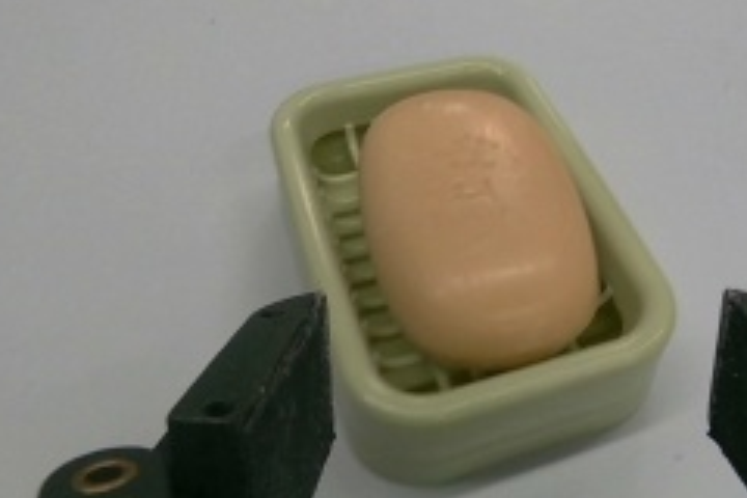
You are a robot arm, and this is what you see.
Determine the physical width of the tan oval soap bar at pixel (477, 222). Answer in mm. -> Something like 55 mm.
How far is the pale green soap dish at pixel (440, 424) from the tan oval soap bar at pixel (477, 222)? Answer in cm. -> Approximately 5.0 cm.
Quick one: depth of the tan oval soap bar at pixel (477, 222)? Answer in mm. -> Estimated at 164 mm.
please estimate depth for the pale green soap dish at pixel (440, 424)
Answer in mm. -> Roughly 147 mm.
